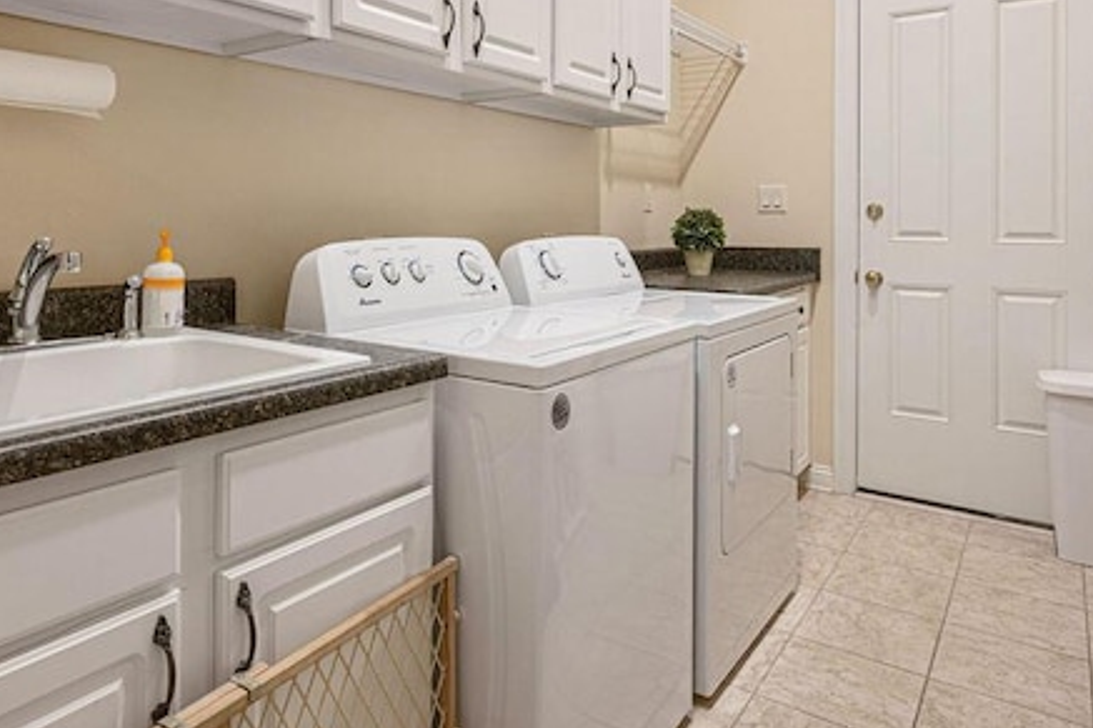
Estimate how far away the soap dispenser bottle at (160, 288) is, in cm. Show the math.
Edge pixels: (165, 230), (161, 334)
Actual span ≈ 19.2 cm
Apparent span = √((165 - 161)² + (334 - 230)²) = 104 px
Focal length ≈ 800 px
Distance from the camera = focal length · actual span / apparent span = 800 · 19.2 / 104 = 147.7 cm
